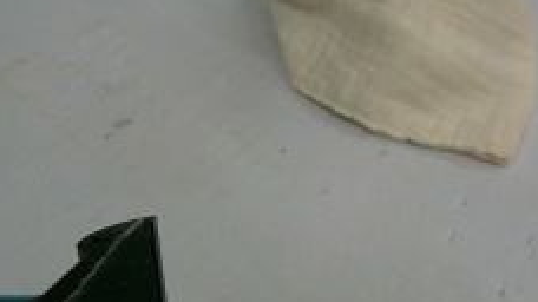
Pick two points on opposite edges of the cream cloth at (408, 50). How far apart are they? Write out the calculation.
Physical size ≈ 12.5 cm
Edge pixels: (284, 50), (536, 50)
Apparent size = 536 - 284 = 252 px
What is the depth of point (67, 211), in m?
0.213
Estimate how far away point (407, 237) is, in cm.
19.3
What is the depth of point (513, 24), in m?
0.250
